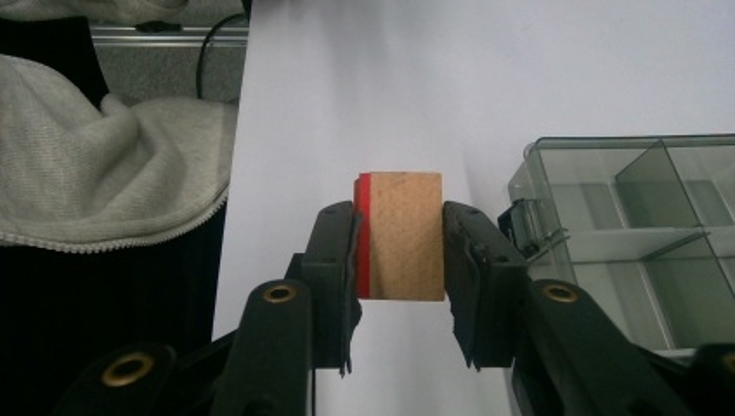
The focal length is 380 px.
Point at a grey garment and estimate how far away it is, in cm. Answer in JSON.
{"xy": [115, 172], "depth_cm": 22.6}
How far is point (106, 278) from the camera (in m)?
0.197
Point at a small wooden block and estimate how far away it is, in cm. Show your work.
Pixel: (396, 195)
Edge pixels: (398, 172), (401, 298)
Size in the image = sqrt((401 - 398)^2 + (298 - 172)^2) = 126 px
Real size: about 2.9 cm
Depth = focal length * real size / size in the image = 380 * 2.9 / 126 = 8.7 cm
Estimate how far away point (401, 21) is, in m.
0.270
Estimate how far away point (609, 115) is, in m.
0.239
